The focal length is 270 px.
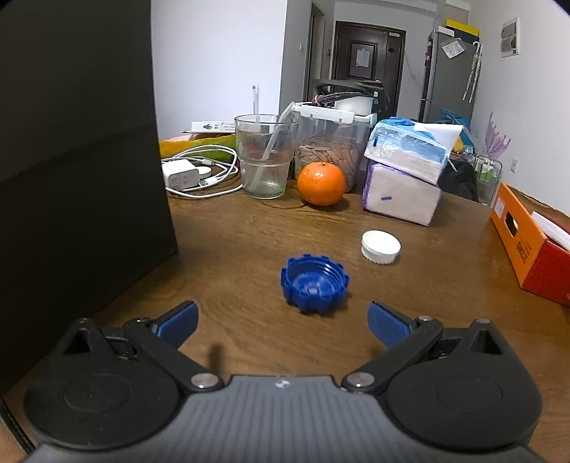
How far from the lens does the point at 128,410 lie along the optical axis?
0.042 m

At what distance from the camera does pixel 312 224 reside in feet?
1.057

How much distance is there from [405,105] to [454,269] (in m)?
4.605

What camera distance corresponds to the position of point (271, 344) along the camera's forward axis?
17.9 cm

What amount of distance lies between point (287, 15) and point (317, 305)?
2.824 meters

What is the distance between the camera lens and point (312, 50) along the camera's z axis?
3.204 m

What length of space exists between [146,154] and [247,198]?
0.192 metres

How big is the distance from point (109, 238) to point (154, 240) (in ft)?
0.162

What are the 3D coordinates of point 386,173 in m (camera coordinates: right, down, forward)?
(0.133, -0.083, 0.324)

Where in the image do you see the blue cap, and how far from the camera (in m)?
(314, 284), 0.218 m

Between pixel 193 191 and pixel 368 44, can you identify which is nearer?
pixel 193 191

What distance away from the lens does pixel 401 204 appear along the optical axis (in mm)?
337

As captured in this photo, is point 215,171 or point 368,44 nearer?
point 215,171

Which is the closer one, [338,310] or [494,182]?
[338,310]

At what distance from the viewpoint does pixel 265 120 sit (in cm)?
37.6

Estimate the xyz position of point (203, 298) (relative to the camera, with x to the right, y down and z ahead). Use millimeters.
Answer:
(-67, 51, 210)

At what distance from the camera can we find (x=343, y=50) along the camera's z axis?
12.005 ft

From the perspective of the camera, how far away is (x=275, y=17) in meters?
1.931
